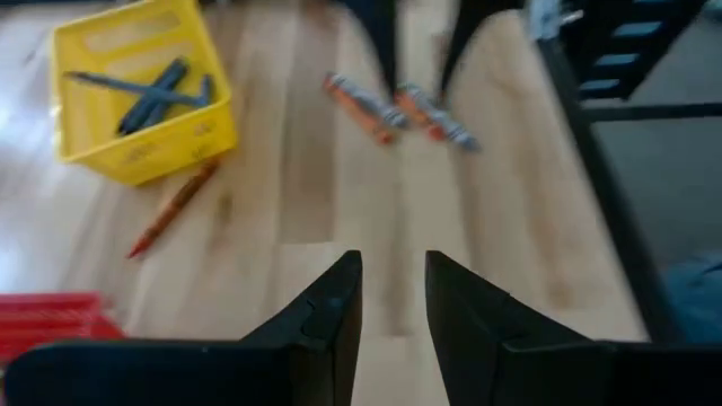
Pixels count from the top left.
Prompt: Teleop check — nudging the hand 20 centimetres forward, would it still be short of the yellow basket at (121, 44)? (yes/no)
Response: yes

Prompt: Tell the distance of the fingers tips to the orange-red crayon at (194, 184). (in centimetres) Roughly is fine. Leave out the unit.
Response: 22

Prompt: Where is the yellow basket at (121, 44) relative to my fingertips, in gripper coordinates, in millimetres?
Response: 223 left; 80 up; 249 forward

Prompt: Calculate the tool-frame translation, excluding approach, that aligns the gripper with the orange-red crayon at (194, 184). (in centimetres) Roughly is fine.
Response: 14 left; 2 down

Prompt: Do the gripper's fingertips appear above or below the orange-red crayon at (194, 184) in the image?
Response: below

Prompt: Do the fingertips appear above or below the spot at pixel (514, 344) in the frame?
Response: above

